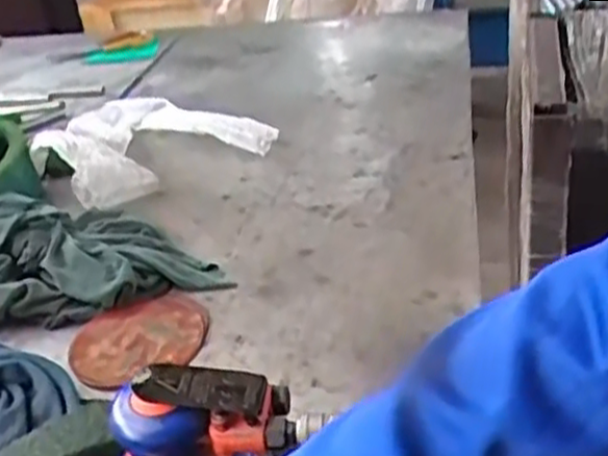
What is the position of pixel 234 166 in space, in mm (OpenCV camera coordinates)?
(-86, -77, 981)

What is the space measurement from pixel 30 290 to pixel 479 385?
1.685ft

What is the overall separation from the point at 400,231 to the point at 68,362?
35.1 cm

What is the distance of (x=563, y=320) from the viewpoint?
336mm

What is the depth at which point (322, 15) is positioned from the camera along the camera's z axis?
1.720 metres

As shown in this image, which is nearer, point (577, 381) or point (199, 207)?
point (577, 381)

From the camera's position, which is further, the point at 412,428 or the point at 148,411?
the point at 148,411

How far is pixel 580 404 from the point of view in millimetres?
330

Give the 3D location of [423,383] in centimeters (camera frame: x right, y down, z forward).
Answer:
(5.5, 7.2, 36.2)

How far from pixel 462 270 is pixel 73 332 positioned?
0.359m

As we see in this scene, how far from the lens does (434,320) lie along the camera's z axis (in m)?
0.649

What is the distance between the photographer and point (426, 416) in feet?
1.147

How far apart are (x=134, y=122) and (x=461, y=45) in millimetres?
529

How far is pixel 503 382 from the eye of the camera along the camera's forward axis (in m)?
0.344

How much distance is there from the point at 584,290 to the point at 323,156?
0.672 meters

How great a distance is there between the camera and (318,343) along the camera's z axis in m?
0.661

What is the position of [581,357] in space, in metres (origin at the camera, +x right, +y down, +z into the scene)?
(0.118, 0.055, 0.329)

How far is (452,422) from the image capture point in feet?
1.127

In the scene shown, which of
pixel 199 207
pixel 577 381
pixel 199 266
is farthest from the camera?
pixel 199 207

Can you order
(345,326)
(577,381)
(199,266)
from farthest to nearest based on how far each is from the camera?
(199,266) → (345,326) → (577,381)

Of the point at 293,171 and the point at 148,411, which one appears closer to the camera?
the point at 148,411

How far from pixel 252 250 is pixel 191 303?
3.84 inches

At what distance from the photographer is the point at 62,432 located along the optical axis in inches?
22.07
